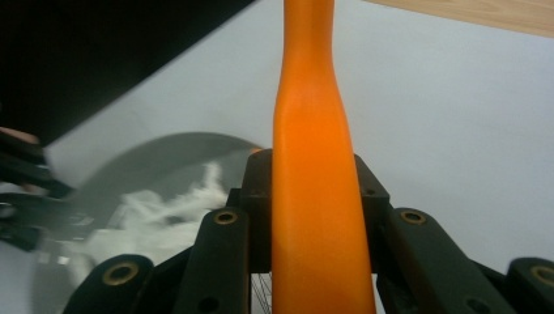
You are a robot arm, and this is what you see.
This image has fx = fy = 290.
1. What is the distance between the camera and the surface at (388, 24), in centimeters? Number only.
29.5
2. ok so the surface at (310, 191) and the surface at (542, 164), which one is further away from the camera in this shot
surface at (542, 164)
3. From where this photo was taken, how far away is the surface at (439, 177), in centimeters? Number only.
19.1
